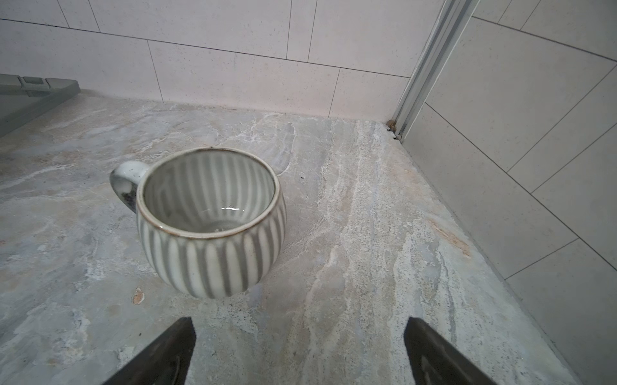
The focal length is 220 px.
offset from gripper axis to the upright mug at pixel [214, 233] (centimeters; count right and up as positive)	(-4.4, +2.3)
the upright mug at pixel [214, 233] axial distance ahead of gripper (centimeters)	3.7
